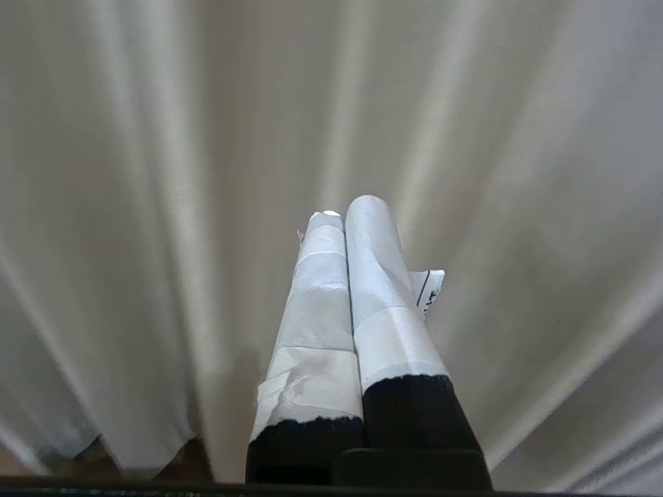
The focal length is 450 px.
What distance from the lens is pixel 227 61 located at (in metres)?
0.45

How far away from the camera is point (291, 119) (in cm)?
48.0

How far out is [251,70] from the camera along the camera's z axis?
0.45m

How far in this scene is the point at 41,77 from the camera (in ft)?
1.52

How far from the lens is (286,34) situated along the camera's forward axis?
1.352 feet

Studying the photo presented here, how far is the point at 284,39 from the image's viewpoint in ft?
1.37

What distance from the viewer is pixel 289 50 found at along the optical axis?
42.3 centimetres

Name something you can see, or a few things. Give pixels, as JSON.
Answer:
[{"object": "small paper tag", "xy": [431, 289]}]

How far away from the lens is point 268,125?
1.623 feet
